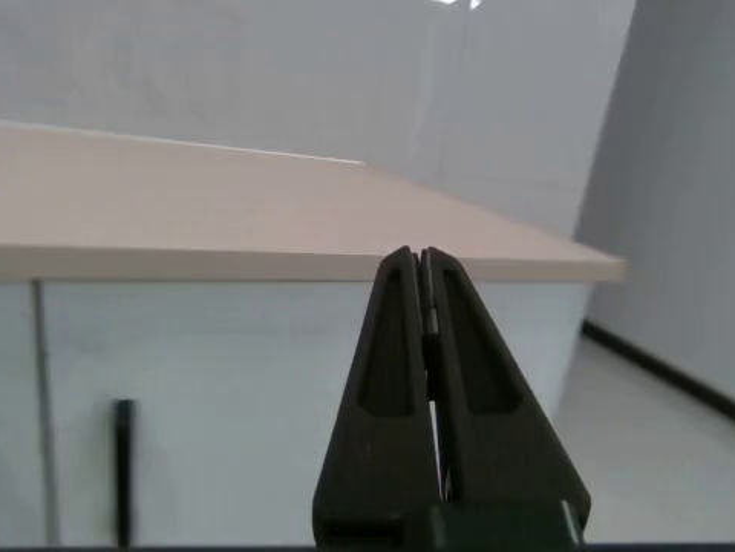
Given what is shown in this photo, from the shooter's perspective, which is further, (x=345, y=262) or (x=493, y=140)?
(x=493, y=140)

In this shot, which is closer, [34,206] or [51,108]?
[34,206]

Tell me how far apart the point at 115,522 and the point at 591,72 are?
1254mm

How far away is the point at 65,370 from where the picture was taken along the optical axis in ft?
0.950

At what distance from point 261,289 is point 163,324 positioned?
6.1 cm

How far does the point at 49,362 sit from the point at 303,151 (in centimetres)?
70.5

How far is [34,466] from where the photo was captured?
0.991 ft

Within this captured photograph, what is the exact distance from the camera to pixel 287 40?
86.0 cm

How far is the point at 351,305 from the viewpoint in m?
0.355

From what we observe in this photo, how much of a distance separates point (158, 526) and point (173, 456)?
5.9cm

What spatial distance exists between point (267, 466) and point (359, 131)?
0.725m

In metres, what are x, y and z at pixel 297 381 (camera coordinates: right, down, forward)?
(-0.050, 0.075, 0.358)

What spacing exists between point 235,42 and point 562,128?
0.766 meters

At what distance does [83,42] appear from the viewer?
0.744m

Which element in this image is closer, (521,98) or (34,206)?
(34,206)

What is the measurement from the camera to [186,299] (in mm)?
300

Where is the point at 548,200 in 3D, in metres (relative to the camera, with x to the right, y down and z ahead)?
(0.444, -0.187, 1.222)

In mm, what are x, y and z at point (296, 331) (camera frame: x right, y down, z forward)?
(-49, 38, 343)

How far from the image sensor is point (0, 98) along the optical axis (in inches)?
28.62

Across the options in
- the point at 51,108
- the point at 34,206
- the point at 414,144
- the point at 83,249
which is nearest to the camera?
the point at 83,249

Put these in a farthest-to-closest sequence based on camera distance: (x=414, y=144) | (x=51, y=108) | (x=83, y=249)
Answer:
1. (x=414, y=144)
2. (x=51, y=108)
3. (x=83, y=249)

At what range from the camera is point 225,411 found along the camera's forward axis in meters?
0.343

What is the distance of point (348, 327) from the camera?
36.1cm
